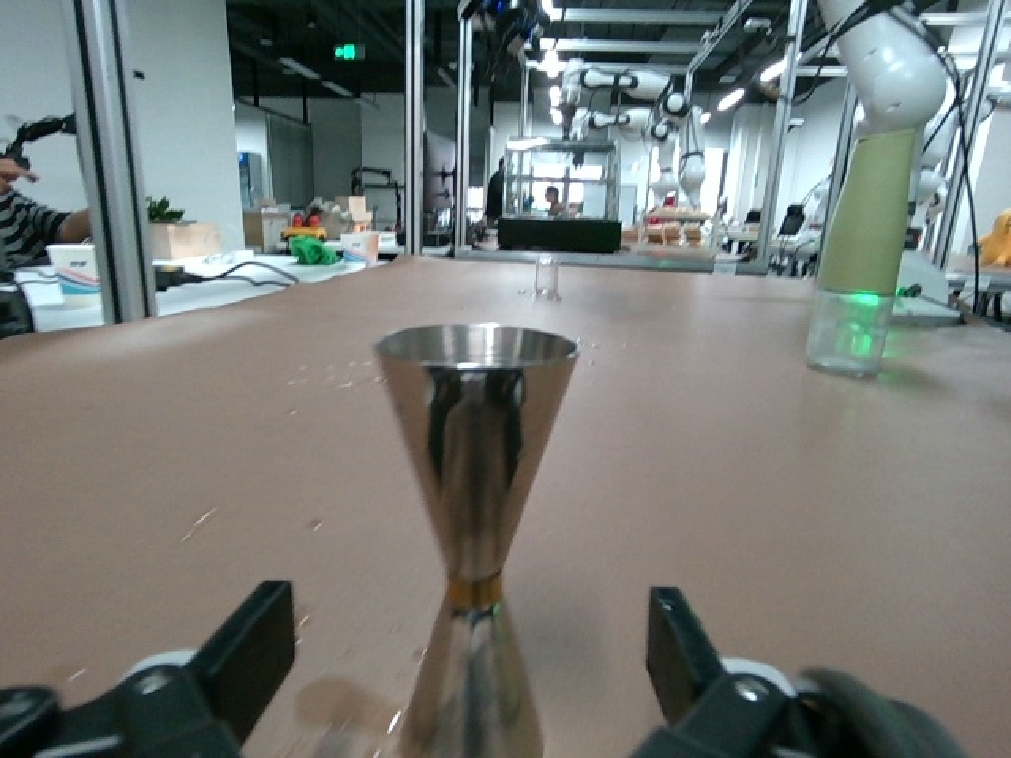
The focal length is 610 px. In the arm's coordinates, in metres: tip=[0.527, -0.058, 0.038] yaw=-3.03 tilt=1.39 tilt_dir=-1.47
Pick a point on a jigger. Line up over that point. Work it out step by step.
Jigger: pixel (476, 387)
Spot straight below the gripper: (471, 616)
Error right in the picture ≈ 0.003 m
Error up in the picture ≈ -0.021 m (as if seen from straight overhead; perspective puts the point's pixel above the landing spot)
Picture right, in the arm's axes = (cos(yaw), sin(yaw)) = (cos(-3.03), sin(-3.03)) = (-0.994, -0.111)
Picture up, in the arm's axes = (-sin(yaw), cos(yaw)) = (0.111, -0.994)
Move = error right * picture right + error up * picture up = 0.003 * (-0.994, -0.111) + (-0.021) * (0.111, -0.994) = (-0.005, 0.021) m
Target = tip + move = (0.527, -0.058) + (-0.005, 0.021) = (0.522, -0.037) m
Distance to move = sqrt((-0.005)^2 + 0.021^2) = 0.022 m
Already lined up (within 0.02 m)? 0.022 >= 0.02, so no
